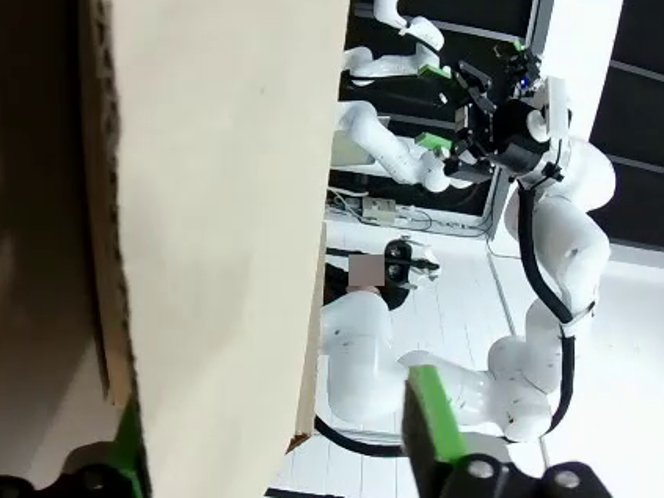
Seen from the camera, of the spot at 623,101 and the spot at 29,470 the further one is the spot at 623,101.
Seen from the camera, of the spot at 510,151 and the spot at 305,228 the further one is the spot at 510,151.
Seen from the camera, of the spot at 495,357 and the spot at 21,36 the further one is the spot at 495,357.
